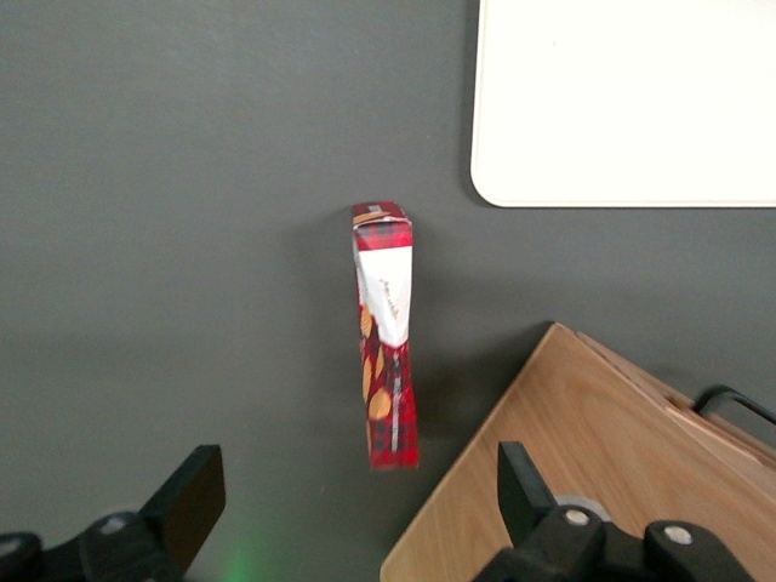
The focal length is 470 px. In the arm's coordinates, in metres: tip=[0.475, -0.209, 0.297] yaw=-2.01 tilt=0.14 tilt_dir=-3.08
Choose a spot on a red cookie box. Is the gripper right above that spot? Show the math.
Red cookie box: at (386, 364)
Going straight down, the gripper lands at: (354, 264)
Error right in the picture ≈ 0.022 m
Error up in the picture ≈ -0.057 m
Picture right, in the arm's axes = (cos(yaw), sin(yaw)) = (cos(-2.01), sin(-2.01)) = (-0.425, -0.905)
Picture up, in the arm's axes = (-sin(yaw), cos(yaw)) = (0.905, -0.425)
Move = error right · picture right + error up · picture up = 0.022 · (-0.425, -0.905) + (-0.057) · (0.905, -0.425) = (-0.061, 0.004) m
New position = tip + move = (0.475, -0.209) + (-0.061, 0.004) = (0.414, -0.205) m
Length of the move = √((-0.061)² + 0.004²) = 0.061 m
Lined up (within 0.02 m)? 0.061 ≥ 0.02, so no
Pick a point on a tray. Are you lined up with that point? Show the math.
Tray: at (631, 109)
Going straight down, the gripper lands at: (354, 264)
Error right in the picture ≈ 0.248 m
Error up in the picture ≈ 0.135 m
Picture right, in the arm's axes = (cos(yaw), sin(yaw)) = (cos(-2.01), sin(-2.01)) = (-0.425, -0.905)
Picture up, in the arm's axes = (-sin(yaw), cos(yaw)) = (0.905, -0.425)
Move = error right · picture right + error up · picture up = 0.248 · (-0.425, -0.905) + 0.135 · (0.905, -0.425) = (0.017, -0.282) m
New position = tip + move = (0.475, -0.209) + (0.017, -0.282) = (0.492, -0.491) m
Length of the move = √(0.017² + (-0.282)²) = 0.283 m
Lined up (within 0.02 m)? 0.283 ≥ 0.02, so no
